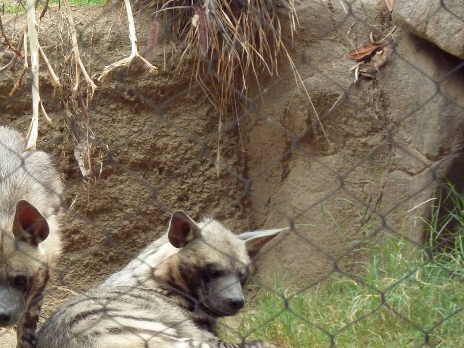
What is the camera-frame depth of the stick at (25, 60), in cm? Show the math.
Edge pixels: (27, 24), (11, 96)
Actual span parallel to the image plane ≈ 22.4 cm
Apparent span = sqrt((27 - 11)^2 + (96 - 24)^2) = 74 px
Focal length ≈ 3210 px
Depth = focal length * actual span / apparent span = 3210 * 22.4 / 74 = 971.7 cm
